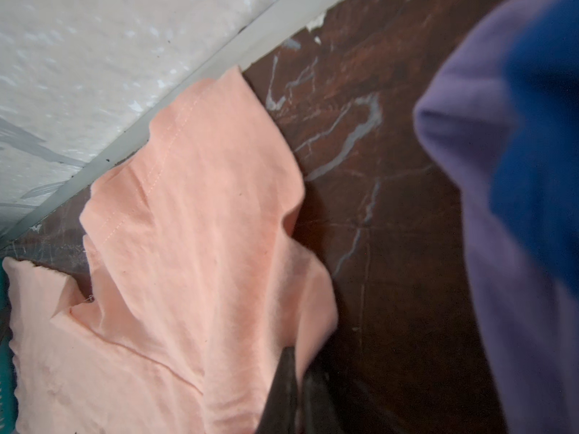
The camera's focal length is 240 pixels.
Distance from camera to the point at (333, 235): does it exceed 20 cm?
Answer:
nope
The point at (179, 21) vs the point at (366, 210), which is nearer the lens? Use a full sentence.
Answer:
Between the point at (366, 210) and the point at (179, 21), the nearer to the camera turns out to be the point at (366, 210).
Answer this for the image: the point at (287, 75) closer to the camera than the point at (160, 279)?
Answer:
yep
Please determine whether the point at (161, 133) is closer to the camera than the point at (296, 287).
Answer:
nope
